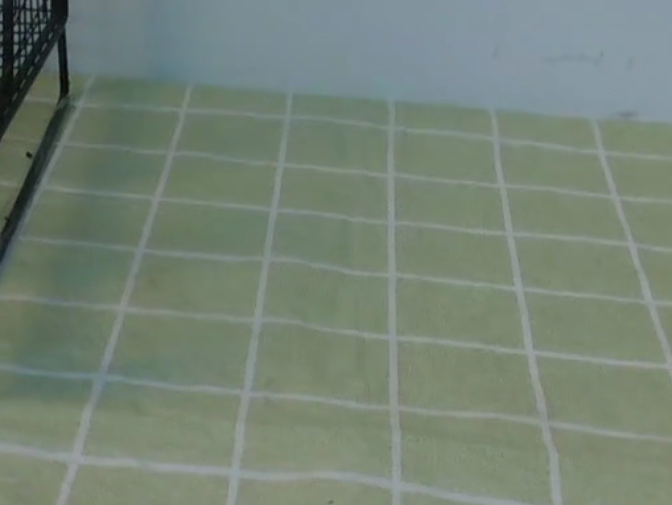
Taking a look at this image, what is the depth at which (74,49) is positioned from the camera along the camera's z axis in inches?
22.63

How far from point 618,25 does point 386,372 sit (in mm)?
242

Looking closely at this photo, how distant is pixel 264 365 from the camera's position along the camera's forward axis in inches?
15.87

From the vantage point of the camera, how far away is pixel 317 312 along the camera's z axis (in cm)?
43.1

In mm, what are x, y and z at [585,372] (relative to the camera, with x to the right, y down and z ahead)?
(85, 41, 417)

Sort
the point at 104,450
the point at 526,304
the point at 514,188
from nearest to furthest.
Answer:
the point at 104,450, the point at 526,304, the point at 514,188

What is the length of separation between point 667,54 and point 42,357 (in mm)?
332

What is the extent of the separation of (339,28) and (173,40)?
0.08m

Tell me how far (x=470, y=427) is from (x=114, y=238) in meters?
0.16

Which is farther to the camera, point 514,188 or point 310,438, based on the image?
point 514,188

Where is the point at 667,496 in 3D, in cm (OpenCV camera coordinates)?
(10.0, 7.4, 36.9)

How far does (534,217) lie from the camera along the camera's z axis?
50.4 centimetres

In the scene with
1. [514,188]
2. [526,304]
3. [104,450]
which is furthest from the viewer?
[514,188]

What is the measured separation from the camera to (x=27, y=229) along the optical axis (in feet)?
1.52

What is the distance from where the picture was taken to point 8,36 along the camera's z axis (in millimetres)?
463

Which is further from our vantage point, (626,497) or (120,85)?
(120,85)

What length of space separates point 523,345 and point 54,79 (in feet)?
0.88

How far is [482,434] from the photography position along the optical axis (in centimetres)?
38.4

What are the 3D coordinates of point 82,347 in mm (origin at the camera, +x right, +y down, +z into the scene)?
(-87, 32, 404)

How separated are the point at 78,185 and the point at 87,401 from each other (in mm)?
140

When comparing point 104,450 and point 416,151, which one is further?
point 416,151

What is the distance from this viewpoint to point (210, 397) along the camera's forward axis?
0.39 m

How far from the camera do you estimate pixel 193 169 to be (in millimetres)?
512
